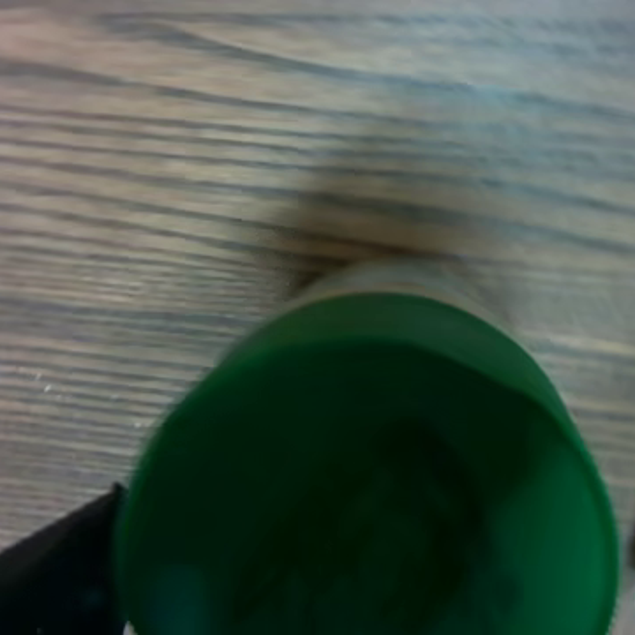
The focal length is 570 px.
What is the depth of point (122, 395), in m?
0.158
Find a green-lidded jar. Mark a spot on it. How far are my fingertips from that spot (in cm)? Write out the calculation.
Where the fingertips would meet: pixel (404, 525), depth ≈ 9.5 cm
Green-lidded jar: pixel (369, 494), depth ≈ 6.4 cm
Forward = object depth - fingertip depth = 6.4 - 9.5 = -3.1 cm
Right of the fingertips ≈ -0.4 cm
Down from the fingertips ≈ -1.5 cm
Total distance = sqrt(forward^2 + right^2 + down^2) = sqrt((-3.1)^2 + (-0.4)^2 + (-1.5)^2) = 3.5 cm
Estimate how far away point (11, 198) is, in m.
0.148
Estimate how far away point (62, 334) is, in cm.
15.5
